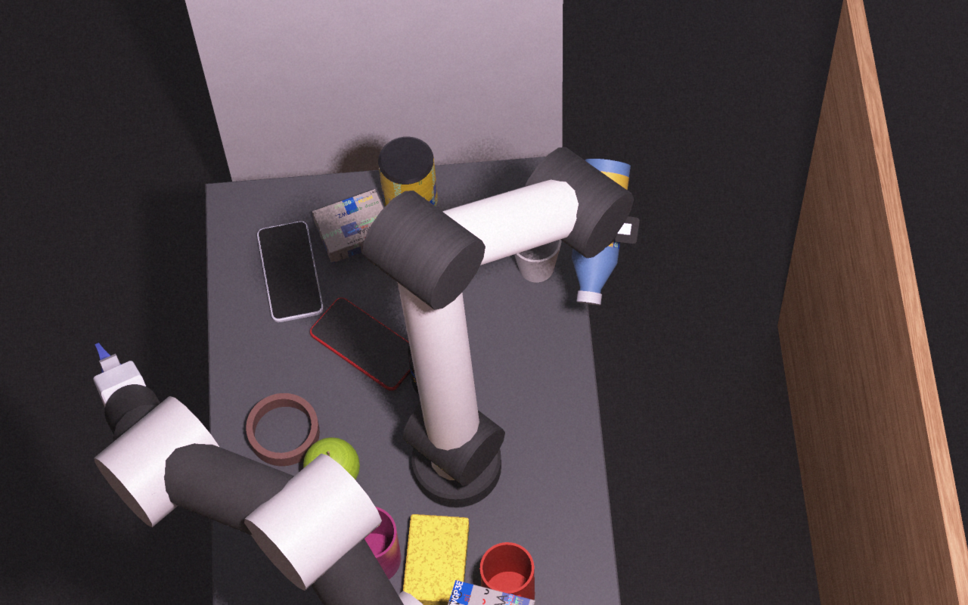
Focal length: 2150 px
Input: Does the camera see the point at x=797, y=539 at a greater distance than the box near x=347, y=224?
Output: yes
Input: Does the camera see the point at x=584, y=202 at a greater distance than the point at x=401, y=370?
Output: no
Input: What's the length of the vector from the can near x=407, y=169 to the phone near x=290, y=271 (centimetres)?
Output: About 22 cm apart.
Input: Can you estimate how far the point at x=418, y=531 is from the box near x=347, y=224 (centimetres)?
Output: About 45 cm.
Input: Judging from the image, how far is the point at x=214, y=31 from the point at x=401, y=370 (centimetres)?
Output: I get 60 cm.
